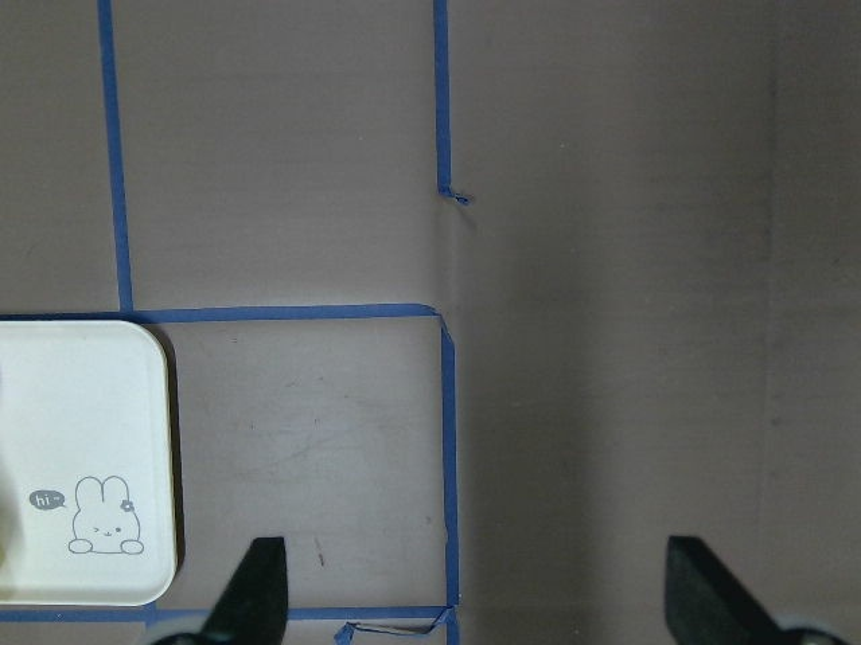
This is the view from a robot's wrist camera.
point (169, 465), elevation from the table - 0 millimetres
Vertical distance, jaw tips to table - 310 millimetres
